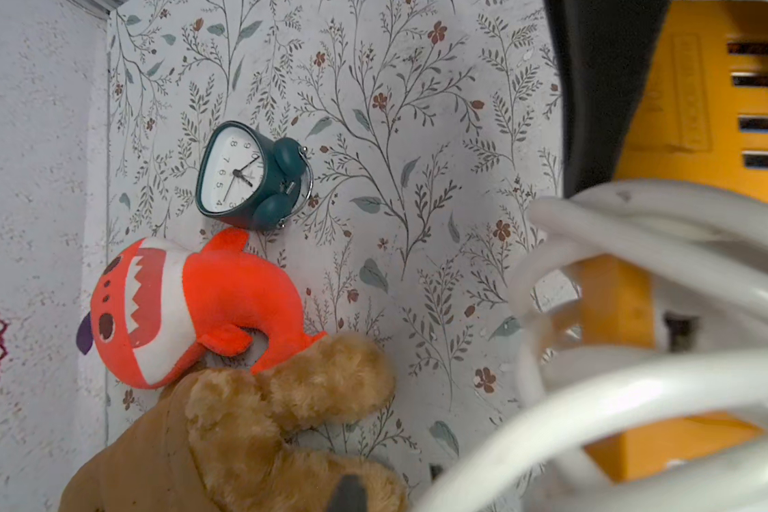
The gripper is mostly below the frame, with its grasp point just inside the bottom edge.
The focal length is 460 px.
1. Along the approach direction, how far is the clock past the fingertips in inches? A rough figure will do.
about 13 inches
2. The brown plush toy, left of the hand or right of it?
left
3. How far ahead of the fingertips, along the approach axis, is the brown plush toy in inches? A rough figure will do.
about 5 inches
